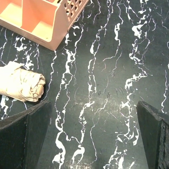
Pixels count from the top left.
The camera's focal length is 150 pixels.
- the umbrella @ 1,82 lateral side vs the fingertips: Left
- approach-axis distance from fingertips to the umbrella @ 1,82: 12 cm
